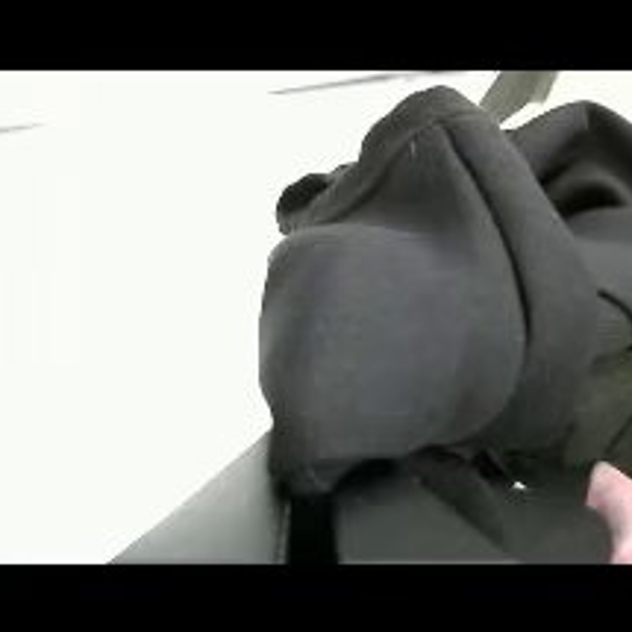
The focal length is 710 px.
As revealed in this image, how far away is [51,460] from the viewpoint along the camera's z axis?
644 mm

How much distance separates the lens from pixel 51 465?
25.24 inches

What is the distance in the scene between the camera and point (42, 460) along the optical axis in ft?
2.110

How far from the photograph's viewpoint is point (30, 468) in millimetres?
636
